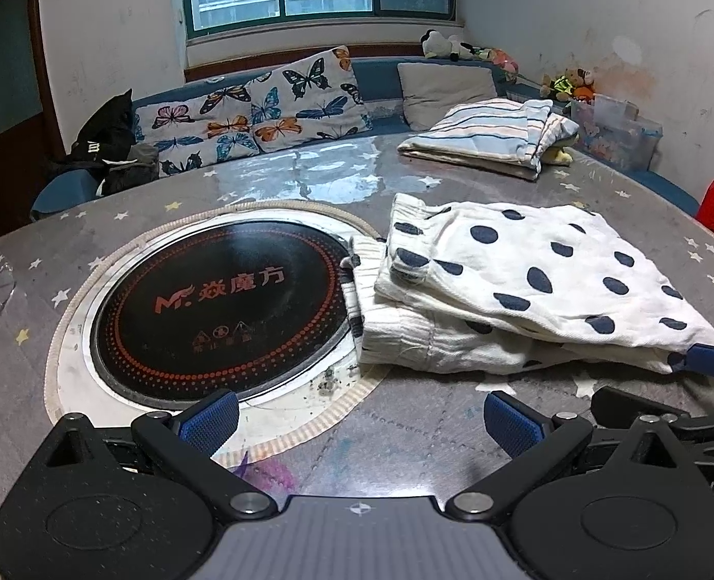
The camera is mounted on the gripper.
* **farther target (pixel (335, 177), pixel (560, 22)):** Pixel (560, 22)
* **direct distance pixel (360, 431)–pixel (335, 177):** 0.348 metres
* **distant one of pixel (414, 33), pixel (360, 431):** Pixel (414, 33)
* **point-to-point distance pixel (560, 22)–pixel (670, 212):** 1.995 metres
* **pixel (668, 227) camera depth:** 0.354 metres
